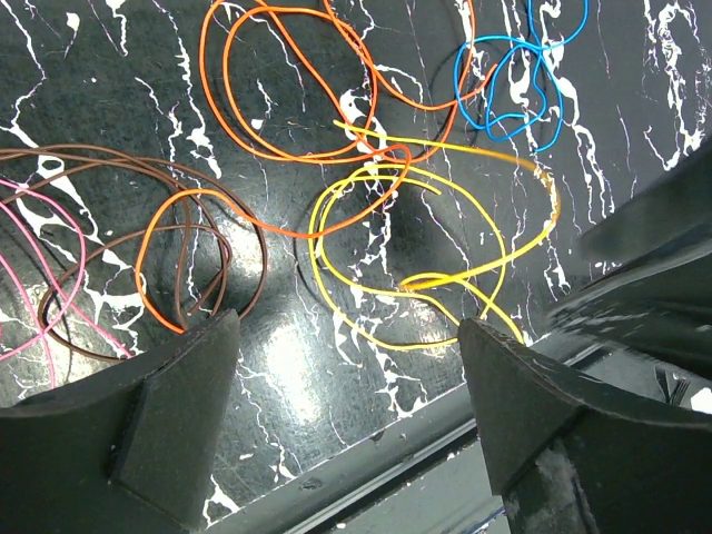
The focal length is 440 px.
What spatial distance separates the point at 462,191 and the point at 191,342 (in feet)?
0.73

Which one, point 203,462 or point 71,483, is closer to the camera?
point 71,483

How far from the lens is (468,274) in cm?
29.3

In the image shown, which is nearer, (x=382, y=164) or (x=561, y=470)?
(x=561, y=470)

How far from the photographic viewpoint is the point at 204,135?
22.0 cm

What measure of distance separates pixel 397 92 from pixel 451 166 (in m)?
0.06

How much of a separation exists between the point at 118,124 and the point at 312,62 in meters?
0.11

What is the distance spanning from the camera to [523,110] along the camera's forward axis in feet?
1.00

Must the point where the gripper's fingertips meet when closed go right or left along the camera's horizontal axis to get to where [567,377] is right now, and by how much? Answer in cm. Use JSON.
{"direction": "right", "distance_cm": 4.7}

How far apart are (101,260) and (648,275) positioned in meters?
0.23

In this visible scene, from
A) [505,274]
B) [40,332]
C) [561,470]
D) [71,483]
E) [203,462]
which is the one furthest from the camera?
[505,274]

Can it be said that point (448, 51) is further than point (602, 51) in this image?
No

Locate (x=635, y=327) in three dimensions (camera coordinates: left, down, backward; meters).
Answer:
(-0.105, 0.021, -0.163)

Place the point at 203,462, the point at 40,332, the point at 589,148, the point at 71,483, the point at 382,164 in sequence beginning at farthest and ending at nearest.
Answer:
the point at 589,148, the point at 382,164, the point at 40,332, the point at 203,462, the point at 71,483

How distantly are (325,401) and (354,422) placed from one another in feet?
0.08

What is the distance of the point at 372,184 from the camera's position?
26.0 cm

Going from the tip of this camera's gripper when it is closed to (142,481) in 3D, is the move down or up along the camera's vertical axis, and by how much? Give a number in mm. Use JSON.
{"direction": "down", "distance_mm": 19}

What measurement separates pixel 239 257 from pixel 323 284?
5.0 cm

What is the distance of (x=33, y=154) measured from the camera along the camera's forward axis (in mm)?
191

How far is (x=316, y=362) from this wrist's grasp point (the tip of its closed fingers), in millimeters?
111

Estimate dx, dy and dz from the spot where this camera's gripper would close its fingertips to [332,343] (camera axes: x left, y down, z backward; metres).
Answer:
(0.013, 0.023, -0.106)

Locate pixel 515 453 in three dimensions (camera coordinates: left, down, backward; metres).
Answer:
(-0.037, 0.043, -0.102)

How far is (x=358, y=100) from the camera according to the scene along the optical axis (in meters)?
0.25

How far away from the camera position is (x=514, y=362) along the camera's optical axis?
10.3 cm

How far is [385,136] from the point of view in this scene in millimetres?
262

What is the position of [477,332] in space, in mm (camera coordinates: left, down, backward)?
(-37, 19, -133)

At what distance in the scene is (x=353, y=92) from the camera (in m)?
0.25
